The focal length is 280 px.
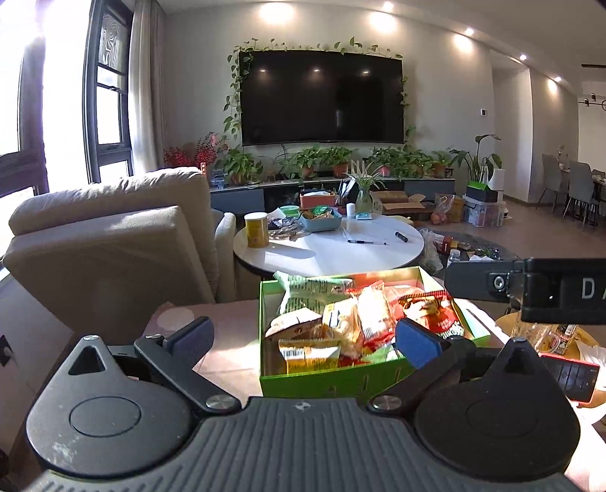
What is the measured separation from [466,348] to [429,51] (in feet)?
11.13

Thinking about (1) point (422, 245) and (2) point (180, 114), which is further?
(2) point (180, 114)

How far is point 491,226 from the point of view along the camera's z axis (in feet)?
8.02

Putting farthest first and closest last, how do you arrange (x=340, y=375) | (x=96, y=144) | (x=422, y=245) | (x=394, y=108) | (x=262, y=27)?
(x=394, y=108)
(x=262, y=27)
(x=96, y=144)
(x=422, y=245)
(x=340, y=375)

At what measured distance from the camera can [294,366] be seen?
0.921 feet

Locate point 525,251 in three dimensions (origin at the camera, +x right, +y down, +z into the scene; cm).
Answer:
(194.4, -1.4, 191.6)

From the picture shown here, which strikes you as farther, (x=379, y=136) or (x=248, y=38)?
(x=379, y=136)

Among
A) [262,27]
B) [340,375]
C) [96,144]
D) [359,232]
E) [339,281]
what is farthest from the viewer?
[262,27]

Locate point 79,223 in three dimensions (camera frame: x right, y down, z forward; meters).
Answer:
(-0.484, -0.064, 0.473)

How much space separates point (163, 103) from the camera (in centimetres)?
208.9

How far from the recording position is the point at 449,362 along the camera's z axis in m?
0.08

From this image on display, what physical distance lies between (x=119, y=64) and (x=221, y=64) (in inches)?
36.73

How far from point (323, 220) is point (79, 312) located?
3.092ft

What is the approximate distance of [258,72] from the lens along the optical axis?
2139 millimetres

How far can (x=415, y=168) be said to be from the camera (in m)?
2.54

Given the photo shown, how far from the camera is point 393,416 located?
0.183 ft

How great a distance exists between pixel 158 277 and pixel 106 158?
1.69 metres

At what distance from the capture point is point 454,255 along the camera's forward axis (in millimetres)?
925

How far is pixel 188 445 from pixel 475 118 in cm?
371.4

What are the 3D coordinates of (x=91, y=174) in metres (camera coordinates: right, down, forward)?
(-1.367, -0.511, 1.412)

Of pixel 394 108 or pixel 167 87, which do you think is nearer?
pixel 167 87

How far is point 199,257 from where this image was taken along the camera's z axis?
687 mm

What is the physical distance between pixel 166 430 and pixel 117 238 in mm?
540
